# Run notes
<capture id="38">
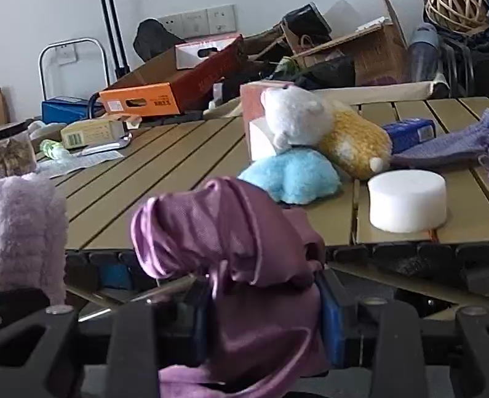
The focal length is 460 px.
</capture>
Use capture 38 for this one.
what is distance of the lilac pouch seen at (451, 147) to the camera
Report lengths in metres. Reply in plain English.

The photo places the lilac pouch seen at (451, 147) at a depth of 0.423m.

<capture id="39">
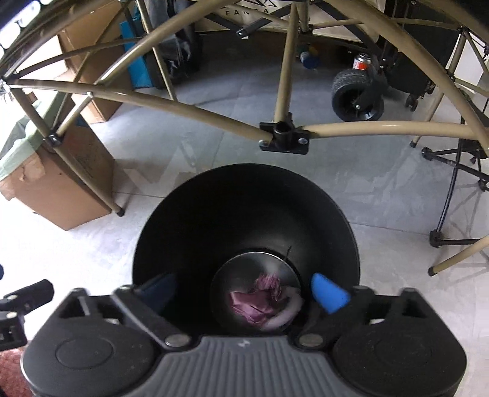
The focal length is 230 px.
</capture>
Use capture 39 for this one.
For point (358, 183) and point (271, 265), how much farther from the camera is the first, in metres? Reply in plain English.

Point (358, 183) is more remote from the camera than point (271, 265) by 0.076m.

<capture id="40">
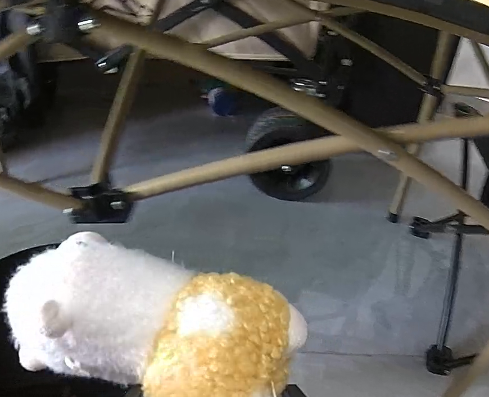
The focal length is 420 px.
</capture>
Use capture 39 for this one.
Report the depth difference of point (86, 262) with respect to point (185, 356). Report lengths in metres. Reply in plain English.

The distance from the camera to point (86, 262) exceeds that to point (185, 356) by 0.457m.

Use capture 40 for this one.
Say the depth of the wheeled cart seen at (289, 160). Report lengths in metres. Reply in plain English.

The range from the camera to the wheeled cart seen at (289, 160) is 0.283m.

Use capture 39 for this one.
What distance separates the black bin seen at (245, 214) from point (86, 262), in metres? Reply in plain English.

The direct distance between the black bin seen at (245, 214) and point (86, 262) works out to 0.484m.

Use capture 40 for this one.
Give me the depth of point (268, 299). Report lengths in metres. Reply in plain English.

The z-distance from the camera to point (268, 299) is 0.141m.

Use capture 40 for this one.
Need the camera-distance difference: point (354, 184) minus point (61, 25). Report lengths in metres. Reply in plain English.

The distance from the camera to point (354, 184) exceeds that to point (61, 25) by 0.699m.

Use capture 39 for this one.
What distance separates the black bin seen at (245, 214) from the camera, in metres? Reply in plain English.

The black bin seen at (245, 214) is at a depth of 0.331m.

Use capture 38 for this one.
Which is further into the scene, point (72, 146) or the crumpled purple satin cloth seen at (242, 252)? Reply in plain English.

From the camera's viewpoint, the farther of point (72, 146) and the crumpled purple satin cloth seen at (242, 252) is point (72, 146).

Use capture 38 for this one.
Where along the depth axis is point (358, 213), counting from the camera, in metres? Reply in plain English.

The distance from the camera to point (358, 213) is 0.374m.

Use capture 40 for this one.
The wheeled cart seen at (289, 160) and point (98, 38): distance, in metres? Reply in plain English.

As the crow flies, the wheeled cart seen at (289, 160) to point (98, 38) is 0.624m.

